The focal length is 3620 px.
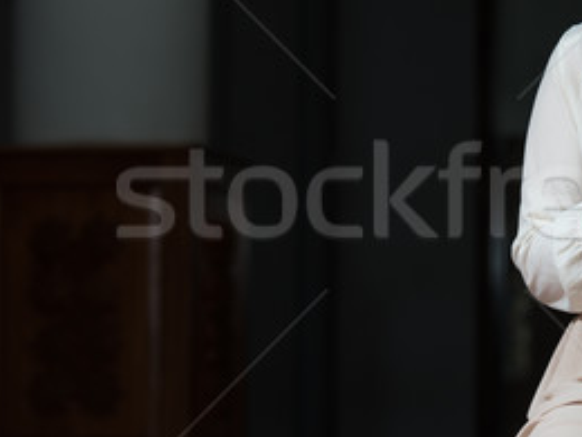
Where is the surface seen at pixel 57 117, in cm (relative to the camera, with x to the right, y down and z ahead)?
(-63, -27, 977)

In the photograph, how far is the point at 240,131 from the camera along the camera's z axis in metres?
11.4

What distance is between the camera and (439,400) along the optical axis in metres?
11.5

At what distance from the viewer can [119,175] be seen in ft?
31.3

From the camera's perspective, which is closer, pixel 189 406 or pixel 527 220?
pixel 527 220

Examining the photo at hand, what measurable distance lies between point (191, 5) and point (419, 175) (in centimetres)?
170

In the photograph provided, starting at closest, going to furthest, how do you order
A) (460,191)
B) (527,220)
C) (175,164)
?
(527,220)
(175,164)
(460,191)

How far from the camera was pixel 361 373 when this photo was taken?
11.5 meters

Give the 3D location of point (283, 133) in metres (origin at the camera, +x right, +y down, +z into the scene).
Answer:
(-0.02, -0.27, 11.44)

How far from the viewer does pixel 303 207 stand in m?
11.5

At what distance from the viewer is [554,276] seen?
17.6ft

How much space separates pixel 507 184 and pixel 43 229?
2.40 meters

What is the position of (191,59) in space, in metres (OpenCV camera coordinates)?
(-0.27, -0.43, 9.88)

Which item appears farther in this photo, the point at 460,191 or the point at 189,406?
the point at 460,191

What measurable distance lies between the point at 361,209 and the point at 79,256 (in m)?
2.03

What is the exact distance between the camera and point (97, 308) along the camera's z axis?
377 inches

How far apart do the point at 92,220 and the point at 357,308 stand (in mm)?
2105

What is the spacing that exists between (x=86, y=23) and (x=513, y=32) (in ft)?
7.75

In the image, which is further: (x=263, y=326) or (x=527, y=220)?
(x=263, y=326)

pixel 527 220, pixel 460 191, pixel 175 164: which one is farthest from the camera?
pixel 460 191

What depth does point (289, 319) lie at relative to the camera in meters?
11.5

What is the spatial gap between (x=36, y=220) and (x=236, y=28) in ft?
6.62

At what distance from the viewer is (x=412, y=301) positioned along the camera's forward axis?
37.6ft
